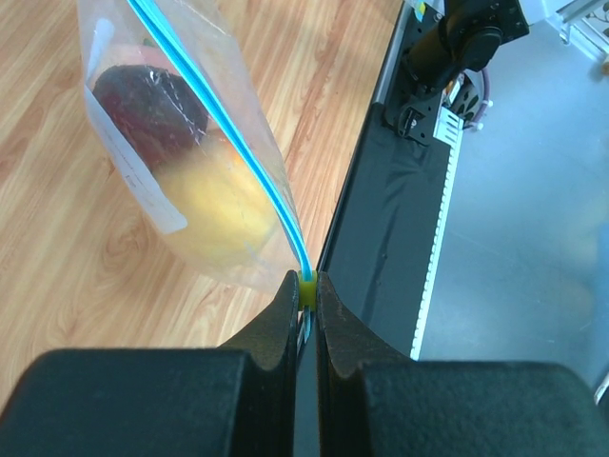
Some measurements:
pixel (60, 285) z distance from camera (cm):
27.4
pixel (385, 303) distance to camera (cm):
38.5
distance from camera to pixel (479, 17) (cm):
33.8
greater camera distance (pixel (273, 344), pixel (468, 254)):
pixel (468, 254)
